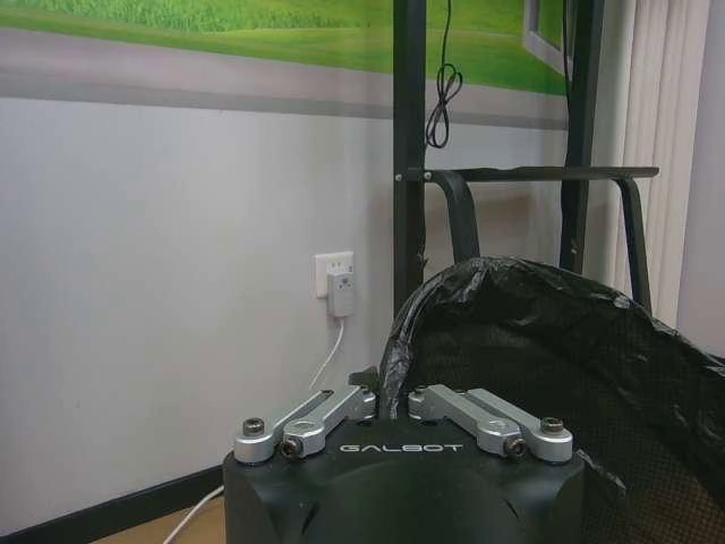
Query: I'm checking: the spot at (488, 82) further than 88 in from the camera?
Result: nope
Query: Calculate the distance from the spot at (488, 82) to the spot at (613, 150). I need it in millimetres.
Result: Somewhere around 353 mm.
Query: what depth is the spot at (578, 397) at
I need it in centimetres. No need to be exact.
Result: Roughly 28 cm.
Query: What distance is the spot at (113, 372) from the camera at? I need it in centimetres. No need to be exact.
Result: Looks like 71 cm.
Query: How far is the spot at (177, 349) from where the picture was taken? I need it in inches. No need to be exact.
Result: It's 30 in away.
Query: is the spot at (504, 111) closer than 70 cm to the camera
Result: nope
